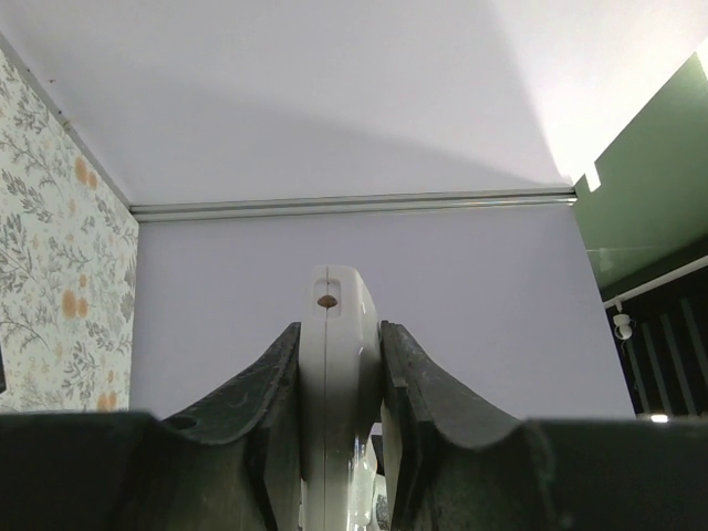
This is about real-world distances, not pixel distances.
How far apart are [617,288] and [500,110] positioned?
200.1cm

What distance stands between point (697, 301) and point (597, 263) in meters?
0.486

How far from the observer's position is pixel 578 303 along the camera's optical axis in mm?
985

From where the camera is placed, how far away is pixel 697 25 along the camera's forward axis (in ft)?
2.174

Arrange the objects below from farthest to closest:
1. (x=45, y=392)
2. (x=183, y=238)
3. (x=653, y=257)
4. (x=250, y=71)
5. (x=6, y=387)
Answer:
(x=653, y=257), (x=183, y=238), (x=250, y=71), (x=45, y=392), (x=6, y=387)

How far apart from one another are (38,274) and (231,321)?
397 millimetres

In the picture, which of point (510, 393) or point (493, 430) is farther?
point (510, 393)

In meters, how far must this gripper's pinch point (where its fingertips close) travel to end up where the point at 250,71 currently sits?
0.594

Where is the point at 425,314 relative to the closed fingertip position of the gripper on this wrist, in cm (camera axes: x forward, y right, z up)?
(80.9, 14.5, -7.9)

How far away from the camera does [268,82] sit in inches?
26.49

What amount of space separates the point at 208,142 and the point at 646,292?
228.9cm

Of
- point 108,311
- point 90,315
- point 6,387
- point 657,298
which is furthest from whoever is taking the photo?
point 657,298

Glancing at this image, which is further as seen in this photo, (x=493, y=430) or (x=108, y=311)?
(x=108, y=311)

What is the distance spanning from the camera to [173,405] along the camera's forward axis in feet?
2.827

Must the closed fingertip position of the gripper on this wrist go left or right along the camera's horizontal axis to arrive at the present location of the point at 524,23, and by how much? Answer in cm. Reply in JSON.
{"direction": "right", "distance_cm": 22.8}

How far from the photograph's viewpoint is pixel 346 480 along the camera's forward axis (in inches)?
4.70

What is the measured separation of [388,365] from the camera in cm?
10.5

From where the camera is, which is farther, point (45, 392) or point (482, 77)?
point (482, 77)

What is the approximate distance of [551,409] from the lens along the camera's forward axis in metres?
0.905

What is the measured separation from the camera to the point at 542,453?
0.033 metres

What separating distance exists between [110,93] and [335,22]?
1.085 feet

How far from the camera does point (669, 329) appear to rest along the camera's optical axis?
7.540ft

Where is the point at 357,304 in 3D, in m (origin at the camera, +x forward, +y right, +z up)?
(0.122, 0.001, -0.010)

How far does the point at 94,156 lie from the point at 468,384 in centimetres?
78.0

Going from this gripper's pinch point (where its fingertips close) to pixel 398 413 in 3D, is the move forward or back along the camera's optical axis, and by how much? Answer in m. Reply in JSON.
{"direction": "back", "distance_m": 0.061}

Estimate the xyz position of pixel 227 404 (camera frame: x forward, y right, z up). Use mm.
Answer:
(81, -22, -24)

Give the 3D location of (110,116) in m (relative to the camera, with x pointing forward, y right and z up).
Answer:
(0.706, -0.363, 0.221)
